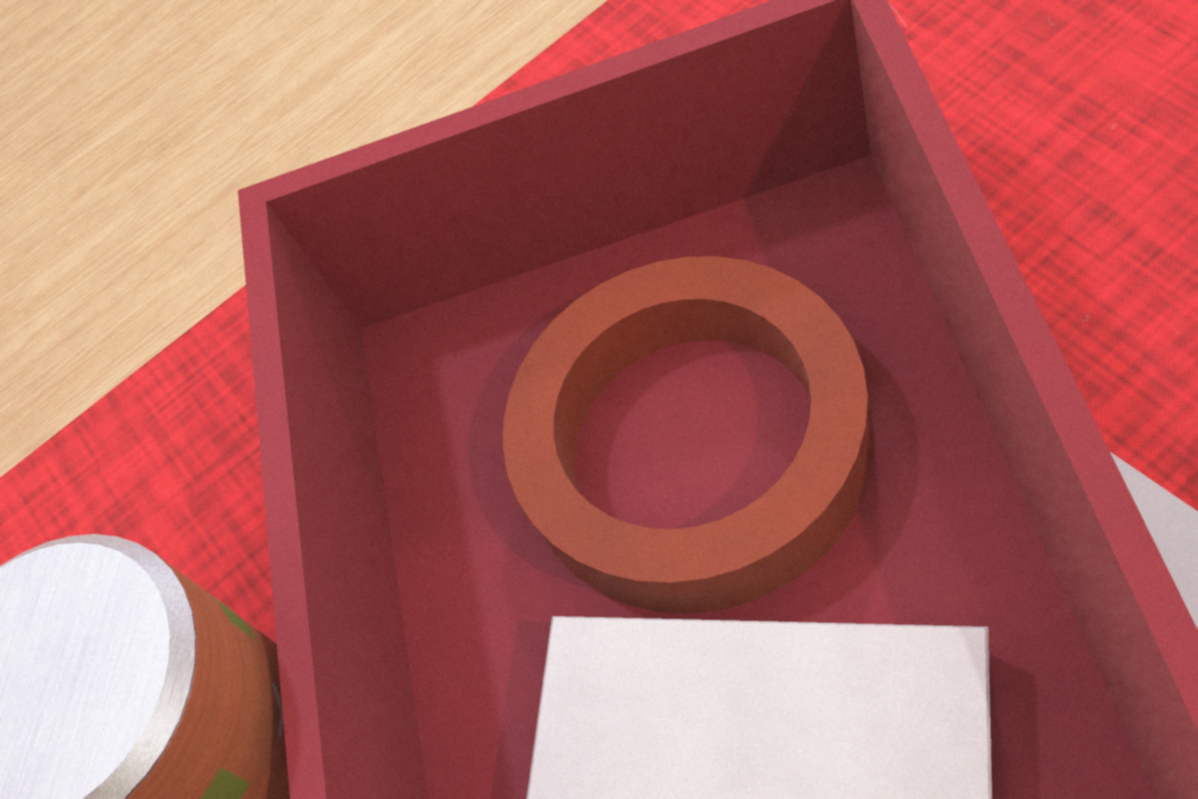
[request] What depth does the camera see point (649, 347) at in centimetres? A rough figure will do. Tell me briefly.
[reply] The depth is 43 cm.
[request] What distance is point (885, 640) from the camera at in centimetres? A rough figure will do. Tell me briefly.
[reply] Roughly 34 cm.
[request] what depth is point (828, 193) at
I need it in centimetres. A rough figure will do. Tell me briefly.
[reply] Roughly 44 cm.
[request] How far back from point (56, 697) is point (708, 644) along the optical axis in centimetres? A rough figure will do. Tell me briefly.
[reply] Roughly 6 cm farther from the camera.
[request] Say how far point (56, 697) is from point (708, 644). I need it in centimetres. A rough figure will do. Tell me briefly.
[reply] It comes to 16 cm.
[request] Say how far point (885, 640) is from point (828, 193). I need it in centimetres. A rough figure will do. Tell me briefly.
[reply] Just about 16 cm.
